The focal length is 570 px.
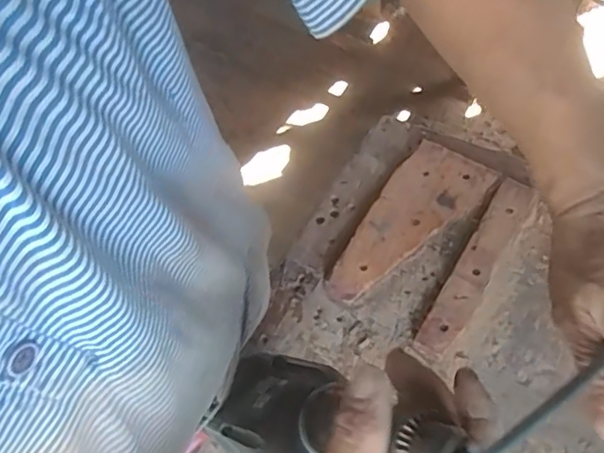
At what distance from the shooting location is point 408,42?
69.21 inches

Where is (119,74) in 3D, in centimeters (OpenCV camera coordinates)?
(-7.9, -6.6, 24.8)

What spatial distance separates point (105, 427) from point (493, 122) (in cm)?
153.2

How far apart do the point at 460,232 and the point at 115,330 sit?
1.728 feet

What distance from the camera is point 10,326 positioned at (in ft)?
0.759

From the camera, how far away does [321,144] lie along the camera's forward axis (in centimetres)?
169.7

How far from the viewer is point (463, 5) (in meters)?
0.311

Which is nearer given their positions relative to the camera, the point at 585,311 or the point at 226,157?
the point at 585,311

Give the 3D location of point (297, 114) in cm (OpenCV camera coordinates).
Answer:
(-1.2, -33.8, 171.5)

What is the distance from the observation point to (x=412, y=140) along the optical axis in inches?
30.88

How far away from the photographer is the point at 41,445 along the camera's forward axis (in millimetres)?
281

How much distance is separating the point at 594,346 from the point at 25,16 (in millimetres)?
301

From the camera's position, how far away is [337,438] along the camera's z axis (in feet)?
0.922

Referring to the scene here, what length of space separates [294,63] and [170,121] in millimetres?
1562

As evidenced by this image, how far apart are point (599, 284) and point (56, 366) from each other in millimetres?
269

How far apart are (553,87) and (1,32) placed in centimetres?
26.1

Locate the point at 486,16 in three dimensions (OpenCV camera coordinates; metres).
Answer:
(0.101, -0.115, 0.307)

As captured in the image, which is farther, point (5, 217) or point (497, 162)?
point (497, 162)

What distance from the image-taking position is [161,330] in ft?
1.022

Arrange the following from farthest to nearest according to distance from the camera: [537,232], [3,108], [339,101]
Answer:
[339,101], [537,232], [3,108]

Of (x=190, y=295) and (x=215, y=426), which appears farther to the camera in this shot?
(x=215, y=426)

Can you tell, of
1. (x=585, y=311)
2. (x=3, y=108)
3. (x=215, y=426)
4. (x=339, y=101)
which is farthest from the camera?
(x=339, y=101)

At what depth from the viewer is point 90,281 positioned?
0.797ft
